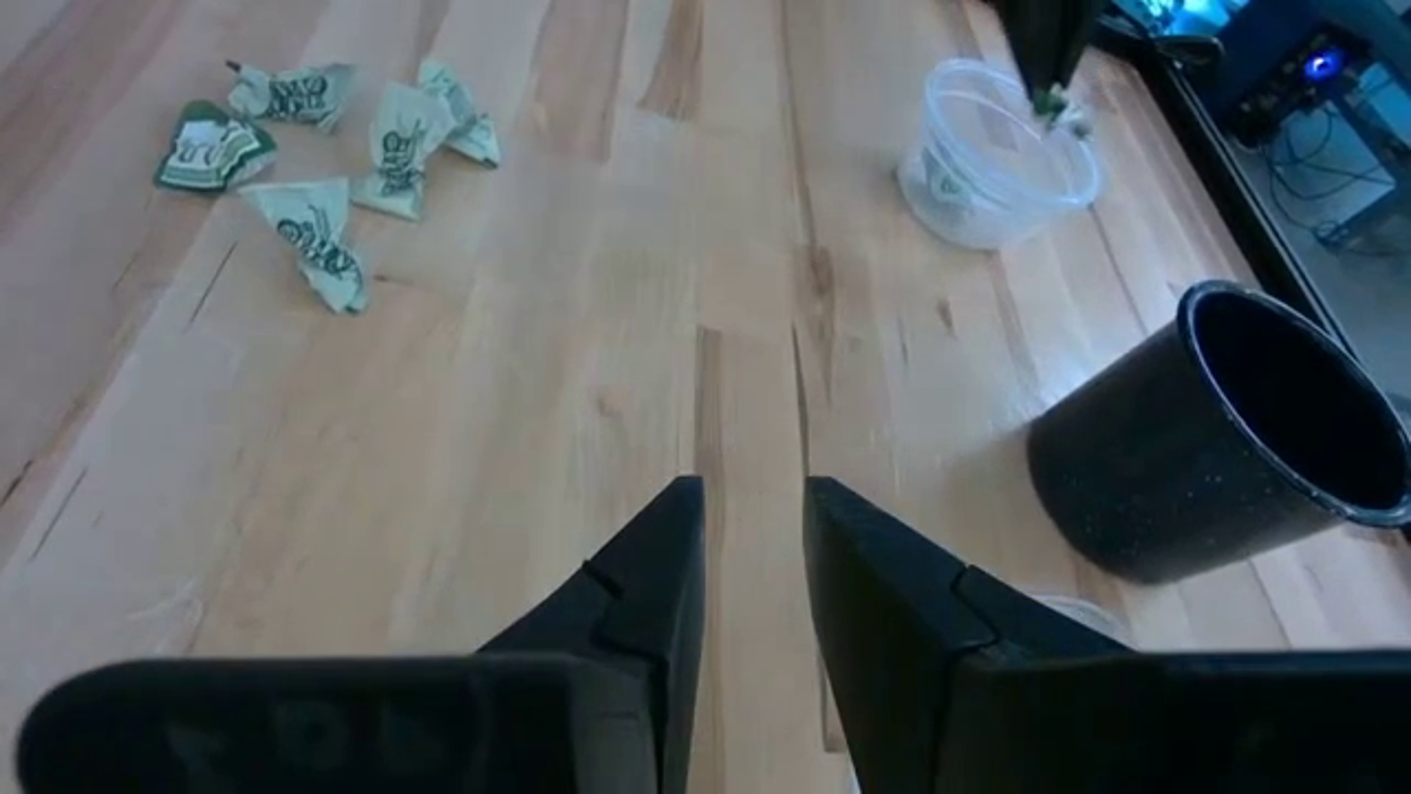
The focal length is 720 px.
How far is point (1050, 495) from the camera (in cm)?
30.1
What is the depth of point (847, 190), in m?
0.38
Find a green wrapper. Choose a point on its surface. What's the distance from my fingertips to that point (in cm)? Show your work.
Where the fingertips would meet: pixel (771, 516), depth: about 10.9 cm
Green wrapper: pixel (472, 140), depth: about 29.3 cm
Ahead = object depth - fingertip depth = 29.3 - 10.9 = 18.4 cm
Right of the fingertips: about -10.4 cm
Down from the fingertips: about -12.2 cm
Straight-line distance = sqrt(ahead^2 + right^2 + down^2) = sqrt(18.4^2 + (-10.4)^2 + (-12.2)^2) = 24.4 cm
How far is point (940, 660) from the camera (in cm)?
6.1
